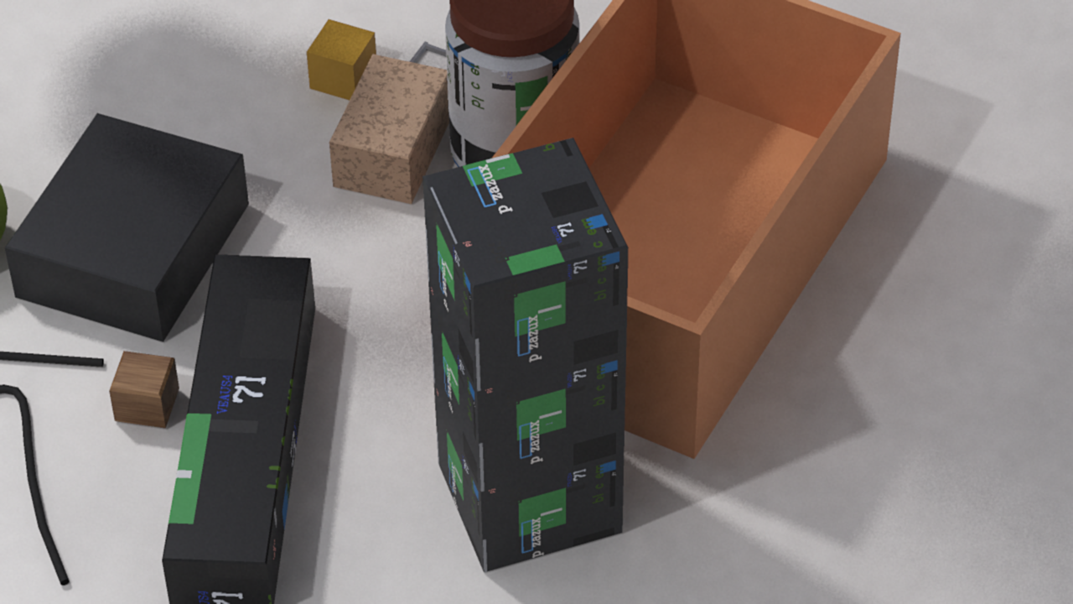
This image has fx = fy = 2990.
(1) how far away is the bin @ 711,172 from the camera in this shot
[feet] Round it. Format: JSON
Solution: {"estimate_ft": 5}
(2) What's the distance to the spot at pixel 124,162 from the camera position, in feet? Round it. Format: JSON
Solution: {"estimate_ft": 5}
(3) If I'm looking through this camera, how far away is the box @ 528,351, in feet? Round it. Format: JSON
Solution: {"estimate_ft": 4}
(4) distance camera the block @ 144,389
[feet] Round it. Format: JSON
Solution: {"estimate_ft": 5}
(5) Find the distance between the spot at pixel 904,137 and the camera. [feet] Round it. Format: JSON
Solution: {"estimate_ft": 5}
